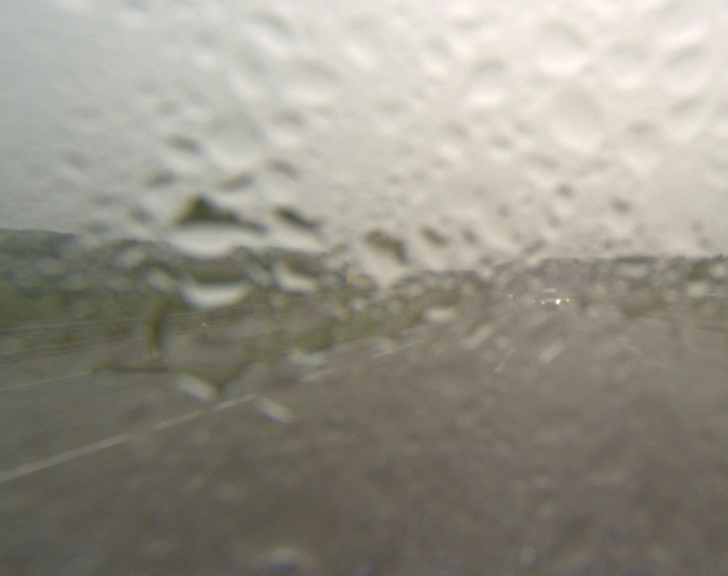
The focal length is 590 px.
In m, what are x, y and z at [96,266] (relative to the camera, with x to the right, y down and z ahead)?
(-13.78, -1.12, 39.64)

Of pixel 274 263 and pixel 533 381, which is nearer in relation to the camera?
pixel 533 381

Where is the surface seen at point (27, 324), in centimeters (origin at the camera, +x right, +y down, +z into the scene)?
(-1328, 161, 3100)

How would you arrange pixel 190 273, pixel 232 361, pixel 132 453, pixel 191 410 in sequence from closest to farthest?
1. pixel 132 453
2. pixel 191 410
3. pixel 232 361
4. pixel 190 273

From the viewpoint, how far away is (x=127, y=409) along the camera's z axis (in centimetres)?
1153

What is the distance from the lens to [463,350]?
1888cm

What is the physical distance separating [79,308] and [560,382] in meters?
30.2

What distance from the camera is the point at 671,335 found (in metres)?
20.0

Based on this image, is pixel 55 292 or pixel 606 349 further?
pixel 55 292

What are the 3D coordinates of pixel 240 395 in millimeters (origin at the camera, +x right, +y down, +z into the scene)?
(-2008, 1986, 12105)

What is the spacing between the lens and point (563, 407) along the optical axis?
8.42 m

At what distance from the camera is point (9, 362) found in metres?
22.9

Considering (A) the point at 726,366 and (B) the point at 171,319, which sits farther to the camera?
(B) the point at 171,319

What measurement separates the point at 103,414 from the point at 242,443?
408cm

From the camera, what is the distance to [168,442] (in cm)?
846

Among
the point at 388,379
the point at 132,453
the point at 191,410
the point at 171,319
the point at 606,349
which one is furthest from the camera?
the point at 171,319

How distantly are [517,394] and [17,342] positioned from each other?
813 inches

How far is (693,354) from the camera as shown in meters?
13.6

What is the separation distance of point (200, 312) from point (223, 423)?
1464 inches

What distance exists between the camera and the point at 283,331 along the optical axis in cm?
2903

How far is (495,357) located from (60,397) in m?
9.35

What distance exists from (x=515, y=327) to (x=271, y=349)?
13.0 metres

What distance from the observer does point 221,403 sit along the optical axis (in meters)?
11.5
